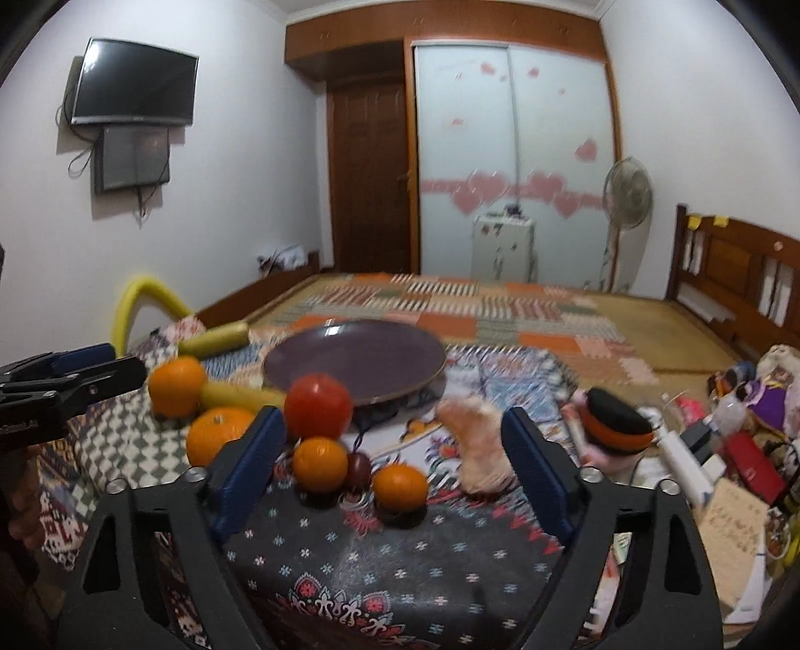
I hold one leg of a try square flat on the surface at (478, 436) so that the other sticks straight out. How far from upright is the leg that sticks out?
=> 33 deg.
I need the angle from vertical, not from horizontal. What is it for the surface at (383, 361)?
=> 85 deg.
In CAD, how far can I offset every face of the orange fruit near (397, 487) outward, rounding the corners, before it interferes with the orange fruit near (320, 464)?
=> 0.017 m.
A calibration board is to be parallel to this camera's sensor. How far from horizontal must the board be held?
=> 68 deg.
